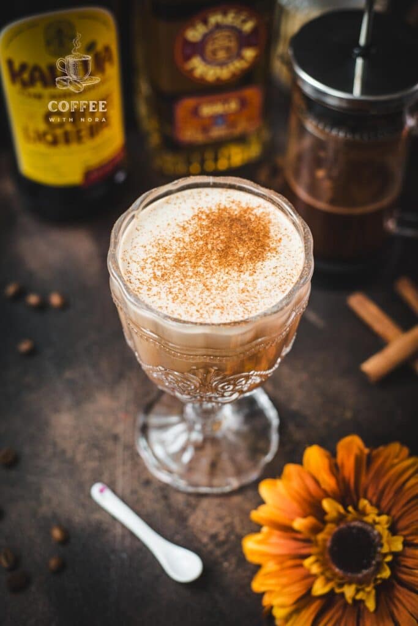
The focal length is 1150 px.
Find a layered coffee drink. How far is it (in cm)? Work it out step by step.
Location: (209, 321)
Endpoints: (206, 492), (213, 179)
Apparent span = √((213 - 206)² + (492 - 179)²) = 313 px
Real span ≈ 14.6 cm
Distance from the camera = focal length · real span / apparent span = 1150 · 14.6 / 313 = 53.6 cm
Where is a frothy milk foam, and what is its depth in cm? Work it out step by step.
Location: (210, 255)
Endpoints: (119, 255), (303, 255)
Apparent span = 303 - 119 = 184 px
Real span ≈ 8.6 cm
Distance from the camera = focal length · real span / apparent span = 1150 · 8.6 / 184 = 53.8 cm
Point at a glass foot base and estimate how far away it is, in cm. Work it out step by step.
Location: (208, 445)
Endpoints: (138, 449), (278, 438)
Apparent span = √((278 - 138)² + (449 - 438)²) = 140 px
Real span ≈ 7.7 cm
Distance from the camera = focal length · real span / apparent span = 1150 · 7.7 / 140 = 63.2 cm
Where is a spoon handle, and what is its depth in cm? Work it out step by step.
Location: (125, 516)
Endpoints: (93, 486), (157, 554)
Apparent span = √((157 - 93)² + (554 - 486)²) = 93 px
Real span ≈ 4.8 cm
Distance from the camera = focal length · real span / apparent span = 1150 · 4.8 / 93 = 59.4 cm
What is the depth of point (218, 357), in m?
0.512
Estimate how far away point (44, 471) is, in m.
0.601
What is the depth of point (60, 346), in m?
0.652
